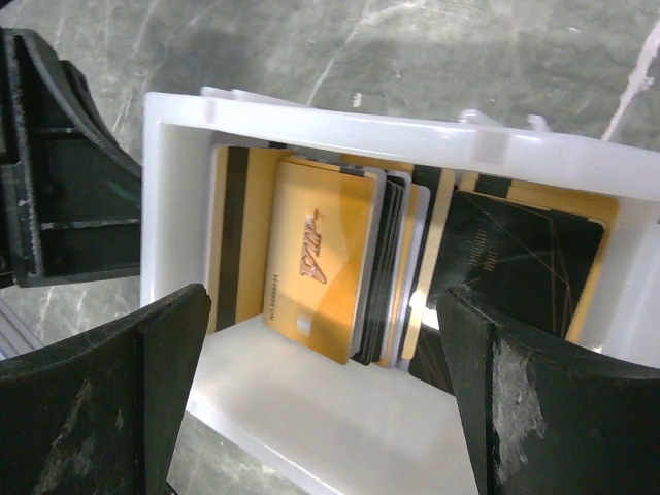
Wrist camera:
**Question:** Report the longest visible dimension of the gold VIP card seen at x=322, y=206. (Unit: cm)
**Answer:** 8.3

